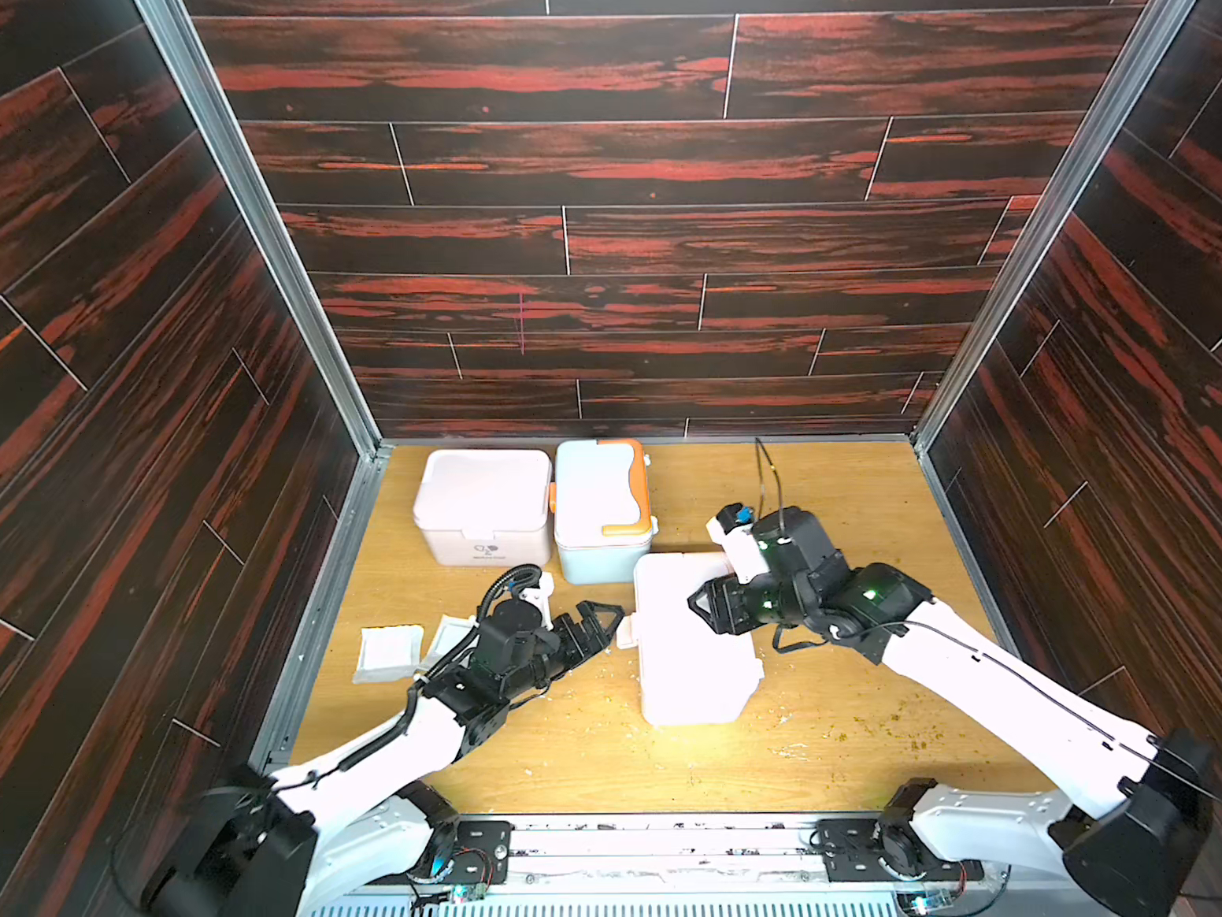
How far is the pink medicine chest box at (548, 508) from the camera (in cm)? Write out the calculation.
Opposite edges: (547, 562), (550, 453)
Actual span ≈ 19.1 cm
Span in the image = √((550 - 547)² + (562 - 453)²) = 109 px
Focal length ≈ 580 px
Depth = focal length × actual span / span in the image = 580 × 19.1 / 109 = 101.6 cm
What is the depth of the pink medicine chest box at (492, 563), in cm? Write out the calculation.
Opposite edges: (438, 564), (547, 562)
Actual span ≈ 19.1 cm
Span in the image = √((547 - 438)² + (564 - 562)²) = 109 px
Depth = focal length × actual span / span in the image = 580 × 19.1 / 109 = 101.6 cm
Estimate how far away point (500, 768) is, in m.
0.829
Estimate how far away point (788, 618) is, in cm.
61.9
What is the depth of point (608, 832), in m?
0.788
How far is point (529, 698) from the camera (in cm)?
71.9
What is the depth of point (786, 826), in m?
0.787
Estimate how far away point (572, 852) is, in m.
0.771
